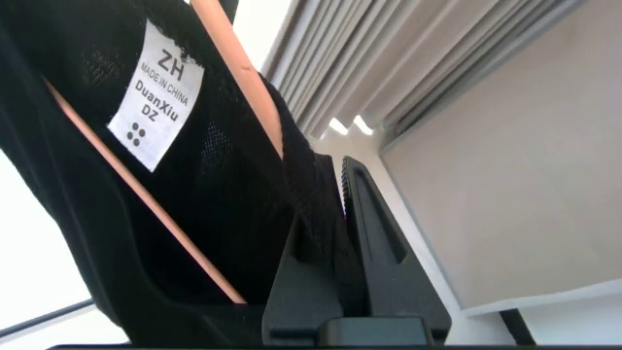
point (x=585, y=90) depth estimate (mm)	827
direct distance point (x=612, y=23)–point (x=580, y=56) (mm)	88
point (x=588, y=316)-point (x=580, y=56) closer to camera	point (x=580, y=56)
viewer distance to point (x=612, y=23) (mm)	772
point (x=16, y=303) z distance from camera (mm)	789
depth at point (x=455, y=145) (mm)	1137
